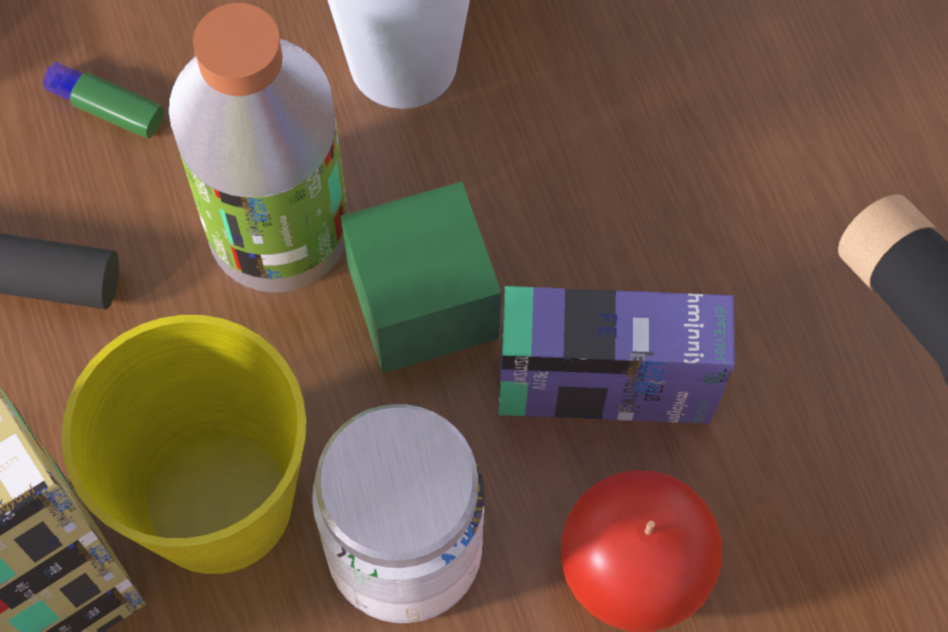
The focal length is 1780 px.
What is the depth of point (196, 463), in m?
0.72
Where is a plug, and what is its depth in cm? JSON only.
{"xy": [105, 100], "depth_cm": 77.1}
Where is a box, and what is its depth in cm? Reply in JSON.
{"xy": [615, 354], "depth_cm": 66.6}
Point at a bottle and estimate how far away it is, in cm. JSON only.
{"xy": [261, 151], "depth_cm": 64.4}
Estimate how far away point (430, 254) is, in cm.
70.4
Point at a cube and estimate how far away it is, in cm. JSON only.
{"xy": [423, 276], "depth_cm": 70.0}
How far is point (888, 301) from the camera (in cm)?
59.9
